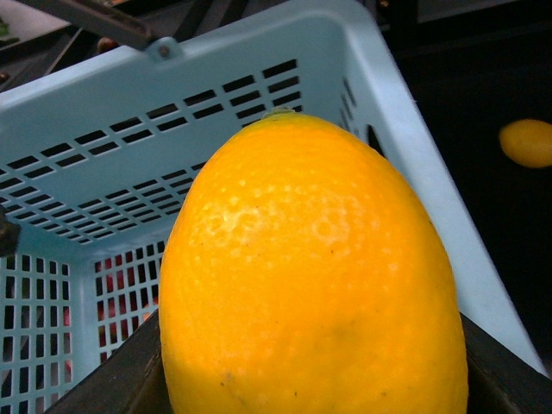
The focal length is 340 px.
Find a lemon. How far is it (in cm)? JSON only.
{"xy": [310, 260], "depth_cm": 5.9}
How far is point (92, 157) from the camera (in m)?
0.271
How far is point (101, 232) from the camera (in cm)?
37.1
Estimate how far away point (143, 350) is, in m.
0.073
